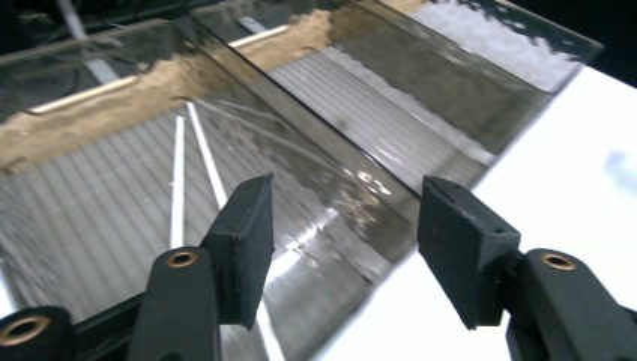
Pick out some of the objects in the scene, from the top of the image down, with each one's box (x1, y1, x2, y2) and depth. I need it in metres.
clear plastic tray: [192, 0, 556, 191], 0.340 m
white plastic stick: [57, 0, 119, 84], 0.255 m
clear plastic tray: [0, 21, 418, 359], 0.268 m
white plastic stick: [186, 102, 227, 209], 0.256 m
white plastic stick: [170, 116, 185, 248], 0.226 m
white plastic stick: [257, 301, 285, 361], 0.194 m

